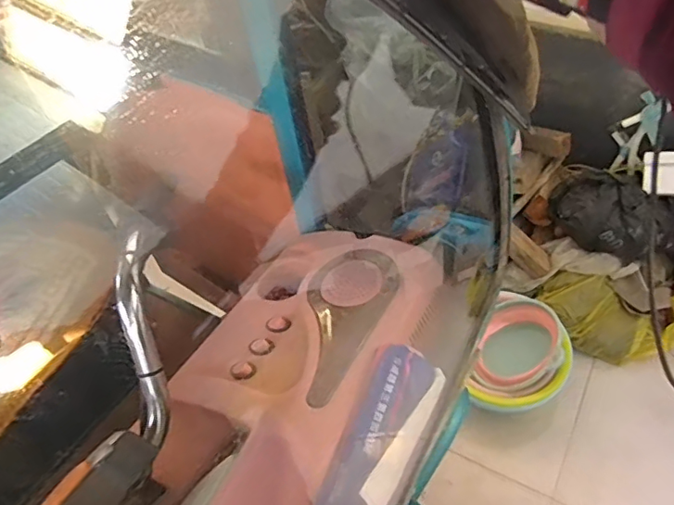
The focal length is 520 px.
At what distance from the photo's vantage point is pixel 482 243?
0.64m

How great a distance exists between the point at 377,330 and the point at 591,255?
1.14 metres

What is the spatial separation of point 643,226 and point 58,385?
1422 millimetres

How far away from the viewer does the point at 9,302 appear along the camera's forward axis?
99.5 cm

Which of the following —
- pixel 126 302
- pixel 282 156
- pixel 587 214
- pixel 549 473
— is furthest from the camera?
pixel 587 214

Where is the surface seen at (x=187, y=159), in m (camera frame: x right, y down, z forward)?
(-0.243, -0.153, 0.895)

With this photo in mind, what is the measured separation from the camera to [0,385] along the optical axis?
3.114 ft

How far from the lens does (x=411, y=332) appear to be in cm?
61.2

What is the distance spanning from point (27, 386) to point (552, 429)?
47.17 inches

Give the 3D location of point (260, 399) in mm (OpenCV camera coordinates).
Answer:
(-78, 155, 554)

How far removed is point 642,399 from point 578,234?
19.66 inches

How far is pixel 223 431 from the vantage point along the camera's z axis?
59.6cm

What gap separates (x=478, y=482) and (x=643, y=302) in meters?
0.68

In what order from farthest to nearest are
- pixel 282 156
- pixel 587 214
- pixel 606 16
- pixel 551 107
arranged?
pixel 551 107, pixel 587 214, pixel 282 156, pixel 606 16

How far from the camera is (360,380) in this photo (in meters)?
0.56

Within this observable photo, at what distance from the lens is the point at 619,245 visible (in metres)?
1.39

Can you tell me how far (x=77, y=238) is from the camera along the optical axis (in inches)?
42.07

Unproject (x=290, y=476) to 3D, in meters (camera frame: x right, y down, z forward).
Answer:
(-0.040, 0.201, 0.469)

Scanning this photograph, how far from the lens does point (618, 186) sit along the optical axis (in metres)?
1.36

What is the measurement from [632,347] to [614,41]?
4.504 feet

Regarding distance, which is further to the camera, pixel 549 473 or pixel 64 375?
pixel 549 473

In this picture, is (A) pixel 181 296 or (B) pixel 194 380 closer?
(B) pixel 194 380

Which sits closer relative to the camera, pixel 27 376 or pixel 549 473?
pixel 27 376
